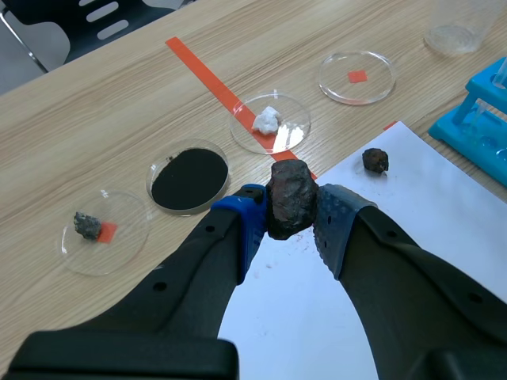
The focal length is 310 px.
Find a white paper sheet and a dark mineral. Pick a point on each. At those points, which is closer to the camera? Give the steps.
White paper sheet: pixel (291, 322), depth ≈ 24.8 cm
Dark mineral: pixel (293, 189), depth ≈ 12.7 cm
Compare the depths: 12.7 < 24.8
Answer: dark mineral
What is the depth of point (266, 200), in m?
0.137
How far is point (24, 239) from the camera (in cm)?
31.2
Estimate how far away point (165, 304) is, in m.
0.070
